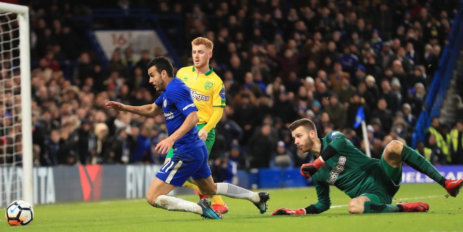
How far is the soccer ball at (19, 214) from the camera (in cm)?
1566.1
